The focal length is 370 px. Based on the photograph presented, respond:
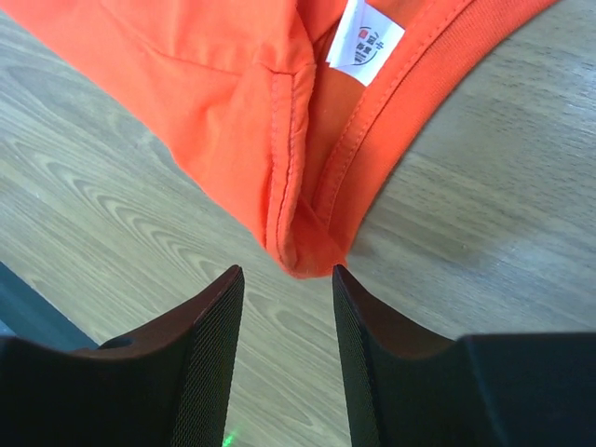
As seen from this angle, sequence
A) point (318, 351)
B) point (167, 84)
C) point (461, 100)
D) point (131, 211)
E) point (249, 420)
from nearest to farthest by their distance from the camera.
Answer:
1. point (461, 100)
2. point (167, 84)
3. point (318, 351)
4. point (131, 211)
5. point (249, 420)

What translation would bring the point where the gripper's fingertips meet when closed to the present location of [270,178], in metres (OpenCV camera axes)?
(-0.008, -0.040, 0.011)

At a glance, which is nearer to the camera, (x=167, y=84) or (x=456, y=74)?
(x=456, y=74)

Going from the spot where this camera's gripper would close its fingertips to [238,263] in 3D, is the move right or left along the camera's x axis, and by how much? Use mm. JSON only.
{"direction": "left", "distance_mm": 34}

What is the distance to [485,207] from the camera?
0.15 meters

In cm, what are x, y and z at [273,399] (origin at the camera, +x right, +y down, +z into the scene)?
(-2.0, 12.9, 27.1)

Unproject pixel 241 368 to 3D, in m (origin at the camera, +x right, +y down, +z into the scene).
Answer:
(-0.044, 0.107, 0.276)

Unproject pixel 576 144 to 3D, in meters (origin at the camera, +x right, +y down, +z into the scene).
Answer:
(0.098, -0.029, 0.129)

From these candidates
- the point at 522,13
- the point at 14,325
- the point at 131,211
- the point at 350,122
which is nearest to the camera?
the point at 522,13

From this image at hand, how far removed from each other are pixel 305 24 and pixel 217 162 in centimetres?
7.3

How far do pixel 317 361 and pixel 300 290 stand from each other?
5.2 cm

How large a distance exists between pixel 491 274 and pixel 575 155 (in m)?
0.06

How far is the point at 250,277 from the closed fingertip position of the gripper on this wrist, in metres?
0.09

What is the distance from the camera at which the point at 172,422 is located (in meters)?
0.07

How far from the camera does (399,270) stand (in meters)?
0.18

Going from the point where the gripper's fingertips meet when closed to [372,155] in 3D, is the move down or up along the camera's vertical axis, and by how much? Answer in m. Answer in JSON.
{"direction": "up", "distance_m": 0.050}

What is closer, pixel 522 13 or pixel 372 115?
pixel 522 13

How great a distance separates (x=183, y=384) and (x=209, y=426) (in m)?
0.03

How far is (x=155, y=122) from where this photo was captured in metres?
0.22

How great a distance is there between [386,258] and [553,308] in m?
0.07

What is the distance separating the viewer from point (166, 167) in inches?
9.33

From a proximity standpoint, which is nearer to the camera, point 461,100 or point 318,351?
point 461,100

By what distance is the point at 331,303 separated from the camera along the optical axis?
210 mm

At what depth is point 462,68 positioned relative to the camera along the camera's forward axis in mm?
135

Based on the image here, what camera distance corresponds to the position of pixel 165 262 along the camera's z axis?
0.28 m

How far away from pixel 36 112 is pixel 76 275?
15.3cm

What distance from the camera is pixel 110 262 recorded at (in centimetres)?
31.5
